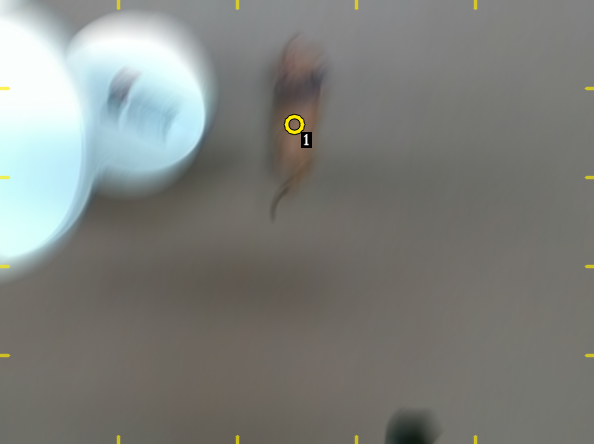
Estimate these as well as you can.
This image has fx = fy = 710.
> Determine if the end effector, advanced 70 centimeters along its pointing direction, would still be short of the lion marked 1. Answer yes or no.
No.
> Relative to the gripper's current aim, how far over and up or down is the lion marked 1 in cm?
right by 5.8, up by 6.4
